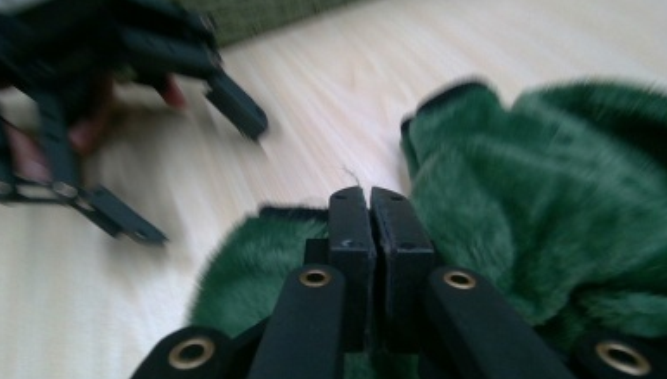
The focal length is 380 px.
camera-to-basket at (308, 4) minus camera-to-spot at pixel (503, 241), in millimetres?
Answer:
163
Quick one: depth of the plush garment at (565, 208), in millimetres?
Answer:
123
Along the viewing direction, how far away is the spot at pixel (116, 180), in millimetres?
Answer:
224
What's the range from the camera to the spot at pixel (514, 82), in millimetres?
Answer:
236
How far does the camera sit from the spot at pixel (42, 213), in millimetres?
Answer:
215
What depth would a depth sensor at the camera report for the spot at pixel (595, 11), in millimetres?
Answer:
269
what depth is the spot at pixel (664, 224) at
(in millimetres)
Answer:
109
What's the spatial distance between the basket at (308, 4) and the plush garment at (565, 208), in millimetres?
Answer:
244
